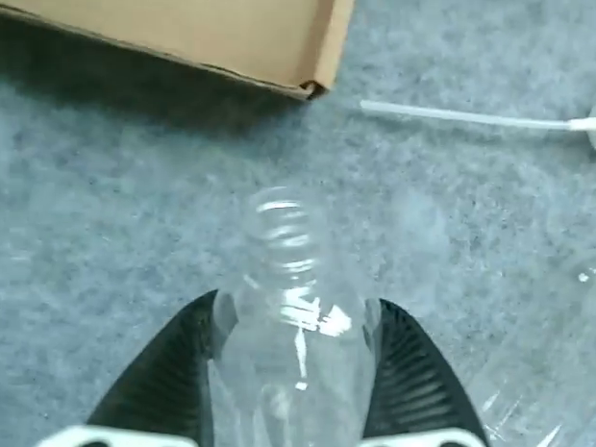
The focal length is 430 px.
> Quick one: depth of the point at <529, 187>, in cm?
Approx. 17.9 centimeters
> Between the point at <192, 73> and the point at <11, 421>, what's the distance, in cm?
Approx. 16.3 centimeters
> Taking depth into account, what's the distance between the point at <529, 187> and the point at <53, 209>, in cm?
Approx. 19.1 centimeters
> How far is the point at <546, 220> from me, looking through this camera, in cm?
Approx. 18.2 centimeters
> What's the distance to the point at <192, 73> from the camera position, in cm?
Approx. 16.4 centimeters
> Camera-to-point at <228, 44> range, in cm?
Approx. 16.1 centimeters
> how far away is the point at <546, 220> from the point at <477, 257>
Give it in cm.
Approx. 3.3 centimeters
> What depth does the camera see the point at <477, 257> at, in cm?
Approx. 18.3 centimeters
